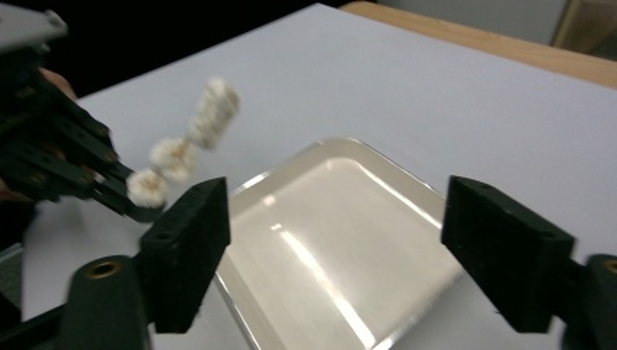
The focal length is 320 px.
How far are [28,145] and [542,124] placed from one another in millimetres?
381

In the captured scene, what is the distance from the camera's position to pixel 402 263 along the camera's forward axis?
0.659 ft

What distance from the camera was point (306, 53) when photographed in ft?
1.46

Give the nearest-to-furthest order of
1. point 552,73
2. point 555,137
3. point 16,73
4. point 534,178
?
point 16,73, point 534,178, point 555,137, point 552,73

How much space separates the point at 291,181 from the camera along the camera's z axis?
0.875 feet

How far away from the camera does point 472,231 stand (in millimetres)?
87

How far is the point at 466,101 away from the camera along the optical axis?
313 mm

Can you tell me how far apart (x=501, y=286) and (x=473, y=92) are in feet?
0.97

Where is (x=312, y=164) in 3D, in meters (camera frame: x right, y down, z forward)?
(0.004, -0.009, 0.273)

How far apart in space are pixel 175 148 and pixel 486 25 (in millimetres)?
1335

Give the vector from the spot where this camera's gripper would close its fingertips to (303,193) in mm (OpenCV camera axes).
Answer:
(-12, 9, 145)

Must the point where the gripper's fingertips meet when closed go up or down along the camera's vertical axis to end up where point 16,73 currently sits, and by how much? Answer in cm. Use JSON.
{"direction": "up", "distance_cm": 6.3}

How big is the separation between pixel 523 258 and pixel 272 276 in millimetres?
164

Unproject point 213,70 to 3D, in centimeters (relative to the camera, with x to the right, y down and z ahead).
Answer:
(-13.5, -14.8, 44.9)

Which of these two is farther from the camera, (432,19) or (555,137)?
(432,19)

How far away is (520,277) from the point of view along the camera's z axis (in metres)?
0.07

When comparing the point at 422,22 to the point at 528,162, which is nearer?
the point at 528,162

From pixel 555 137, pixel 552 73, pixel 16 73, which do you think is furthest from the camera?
pixel 552 73

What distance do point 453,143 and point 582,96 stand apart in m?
0.14

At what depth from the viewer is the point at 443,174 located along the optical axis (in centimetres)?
25.1

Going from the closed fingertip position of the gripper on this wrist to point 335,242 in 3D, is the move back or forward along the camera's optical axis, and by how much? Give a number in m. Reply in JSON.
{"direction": "forward", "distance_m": 0.107}

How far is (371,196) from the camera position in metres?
0.24

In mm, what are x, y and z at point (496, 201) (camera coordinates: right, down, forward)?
(47, 7, 79)

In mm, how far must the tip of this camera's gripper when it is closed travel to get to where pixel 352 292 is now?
105

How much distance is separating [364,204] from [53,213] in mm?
282

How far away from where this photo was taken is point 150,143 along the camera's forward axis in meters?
0.34

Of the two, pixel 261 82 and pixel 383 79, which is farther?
pixel 261 82
